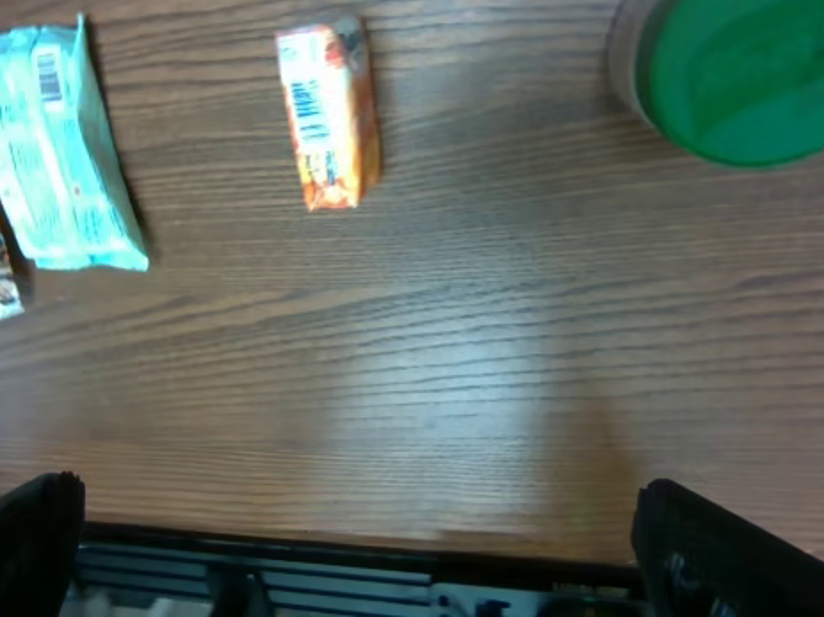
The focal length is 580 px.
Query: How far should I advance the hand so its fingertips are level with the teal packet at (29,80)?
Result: 23.7 cm or so.
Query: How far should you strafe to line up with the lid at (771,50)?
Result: 11.2 cm right.
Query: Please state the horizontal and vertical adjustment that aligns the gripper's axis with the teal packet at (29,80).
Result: 17.1 cm left and 4.9 cm up.
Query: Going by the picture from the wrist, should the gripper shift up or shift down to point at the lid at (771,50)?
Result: Camera frame says up.
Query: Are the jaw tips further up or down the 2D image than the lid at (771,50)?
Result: In the 2D image, the jaw tips appear further down.
